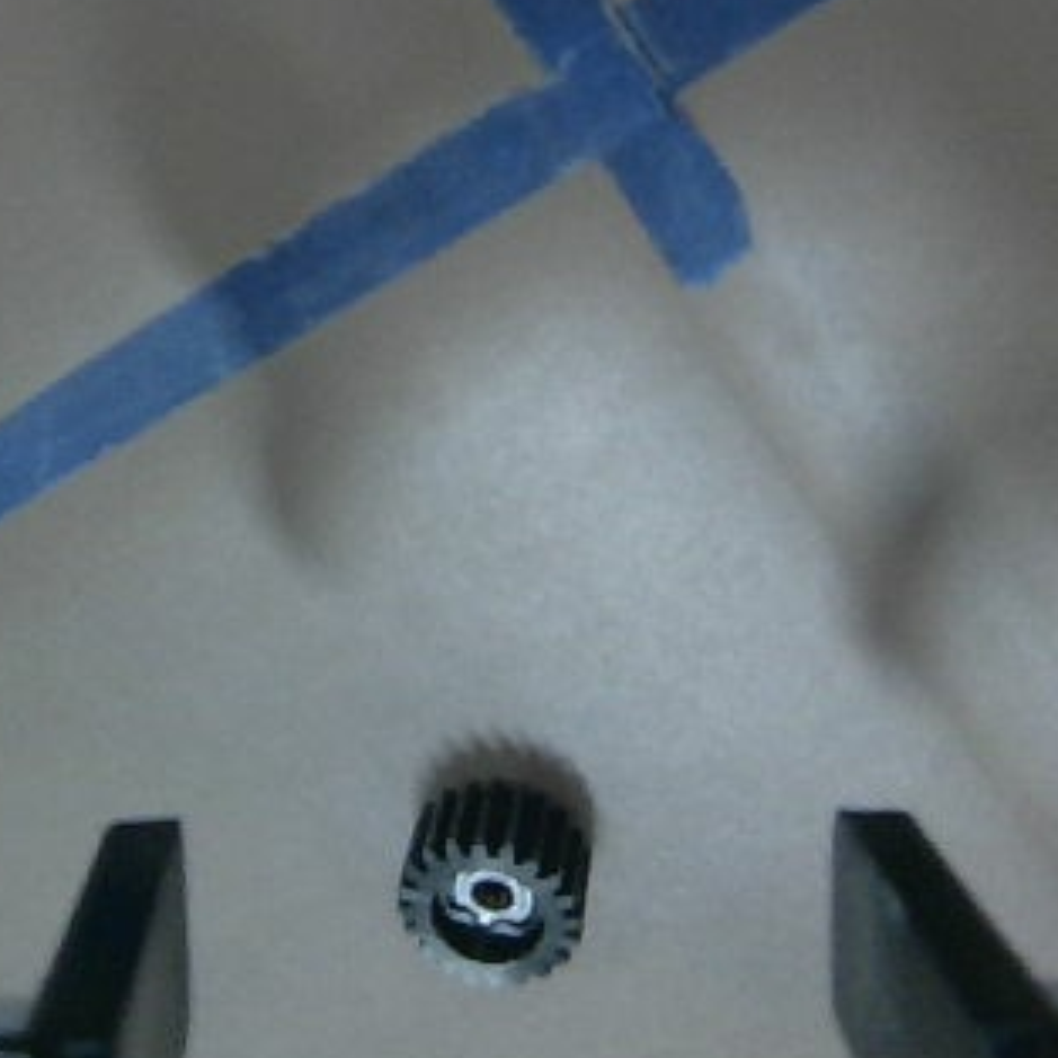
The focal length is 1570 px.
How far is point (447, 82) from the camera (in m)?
0.156
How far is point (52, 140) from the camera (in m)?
0.167
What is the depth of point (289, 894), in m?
0.201
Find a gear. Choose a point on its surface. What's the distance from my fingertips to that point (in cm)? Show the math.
Where the fingertips would meet: at (504, 890), depth ≈ 16.0 cm
Gear: at (491, 890), depth ≈ 18.5 cm
Ahead = object depth - fingertip depth = 18.5 - 16.0 = 2.5 cm
Right of the fingertips ≈ 0.0 cm
Down from the fingertips ≈ 0.9 cm
Distance = √(ahead² + right² + down²) = √(2.5² + 0.0² + 0.9²) = 2.7 cm
